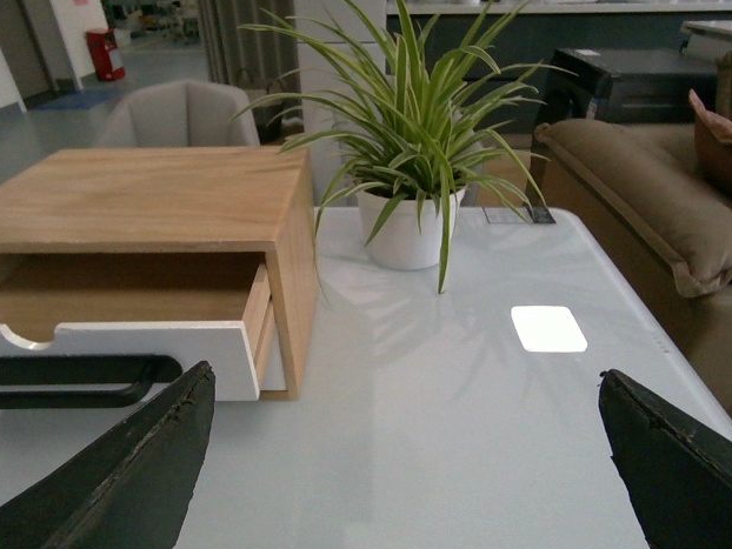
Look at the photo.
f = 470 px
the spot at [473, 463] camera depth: 473 millimeters
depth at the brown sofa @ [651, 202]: 1180 millimeters
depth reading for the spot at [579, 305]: 703 millimeters
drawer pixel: [146, 345]
